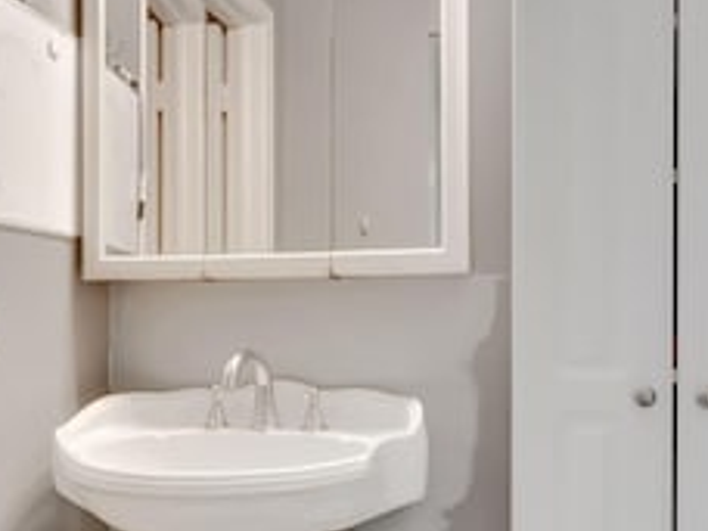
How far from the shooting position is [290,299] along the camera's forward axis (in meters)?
1.82

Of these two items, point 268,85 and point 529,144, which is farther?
point 268,85

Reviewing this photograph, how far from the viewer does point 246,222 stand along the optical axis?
181 cm

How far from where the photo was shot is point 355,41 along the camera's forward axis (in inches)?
71.3

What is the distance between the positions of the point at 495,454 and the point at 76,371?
2.90 feet

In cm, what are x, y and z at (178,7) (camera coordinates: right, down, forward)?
(-37, -54, 188)

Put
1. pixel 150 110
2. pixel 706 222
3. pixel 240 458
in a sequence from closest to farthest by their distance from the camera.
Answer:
1. pixel 706 222
2. pixel 240 458
3. pixel 150 110

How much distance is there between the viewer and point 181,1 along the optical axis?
1883mm

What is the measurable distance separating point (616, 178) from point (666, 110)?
0.39ft

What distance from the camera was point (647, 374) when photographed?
48.6 inches

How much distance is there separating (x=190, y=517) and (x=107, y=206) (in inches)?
31.9

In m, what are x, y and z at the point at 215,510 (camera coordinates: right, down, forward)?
(-0.21, 0.37, 1.25)

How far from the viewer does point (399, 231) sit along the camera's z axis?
68.3 inches

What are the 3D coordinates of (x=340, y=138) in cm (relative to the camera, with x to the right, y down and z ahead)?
(-3, -25, 180)

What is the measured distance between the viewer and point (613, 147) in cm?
128

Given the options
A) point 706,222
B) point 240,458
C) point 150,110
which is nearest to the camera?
point 706,222

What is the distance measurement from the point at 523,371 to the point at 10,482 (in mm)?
966

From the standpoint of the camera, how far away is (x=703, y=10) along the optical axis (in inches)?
49.8

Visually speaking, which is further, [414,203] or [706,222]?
[414,203]

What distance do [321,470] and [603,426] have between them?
429 millimetres

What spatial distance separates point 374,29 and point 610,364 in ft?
2.95

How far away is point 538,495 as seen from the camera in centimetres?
125

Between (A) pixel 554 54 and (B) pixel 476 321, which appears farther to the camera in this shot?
(B) pixel 476 321
